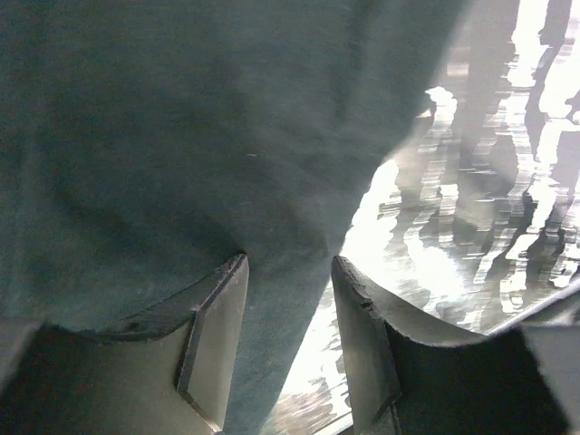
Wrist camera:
**Question:** Tell me how far into the scene the spot at pixel (397, 366) sits, measured from the camera. Report lengths in centimetres. Leave out the unit.
**Answer:** 6.6

**Question:** Quick one: the spot at pixel (459, 330) nearer the lens than the spot at pixel (316, 407)?
**Answer:** Yes.

**Question:** The spot at pixel (131, 92) and the spot at pixel (312, 294): distance, in centimetres? Leave out the unit.
**Answer:** 12.0

**Question:** The spot at pixel (131, 92) is how far from the camera, in centimetres? Leave out the unit.
**Answer:** 10.7

**Question:** Which is farther out, the spot at pixel (312, 294) or the spot at pixel (161, 288)?
**Answer:** spot at pixel (312, 294)

**Question:** The spot at pixel (175, 312) is how far from the camera, in centimetres? Leave out the unit.
**Answer:** 8.5

